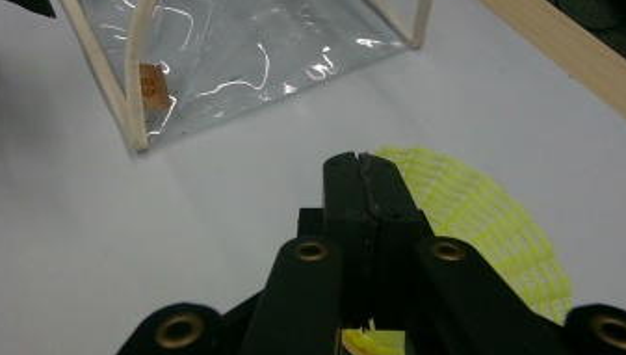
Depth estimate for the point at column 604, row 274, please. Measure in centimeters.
25.4 cm
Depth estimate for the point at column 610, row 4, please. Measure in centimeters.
140.8 cm
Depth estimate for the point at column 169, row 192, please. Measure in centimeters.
26.9 cm
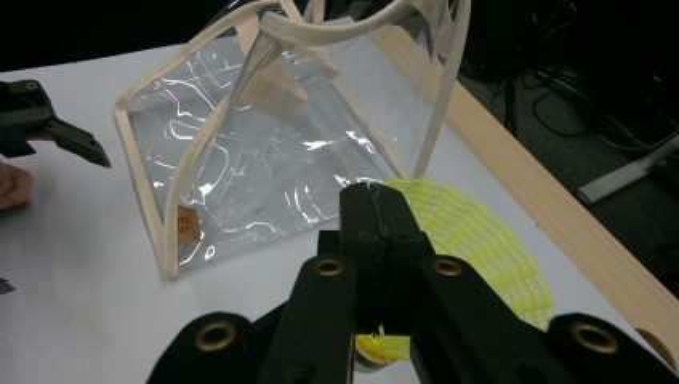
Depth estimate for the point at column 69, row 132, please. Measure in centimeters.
23.5 cm
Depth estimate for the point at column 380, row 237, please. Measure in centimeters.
8.3 cm
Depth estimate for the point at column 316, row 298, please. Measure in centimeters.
6.4 cm
